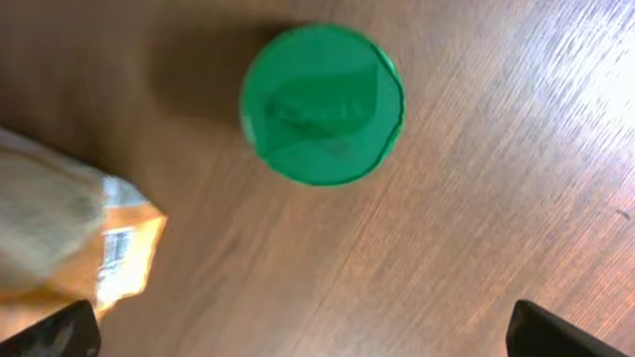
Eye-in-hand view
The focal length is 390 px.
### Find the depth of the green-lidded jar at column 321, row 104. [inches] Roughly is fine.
6 in

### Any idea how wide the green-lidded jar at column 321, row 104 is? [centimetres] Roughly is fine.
7 cm

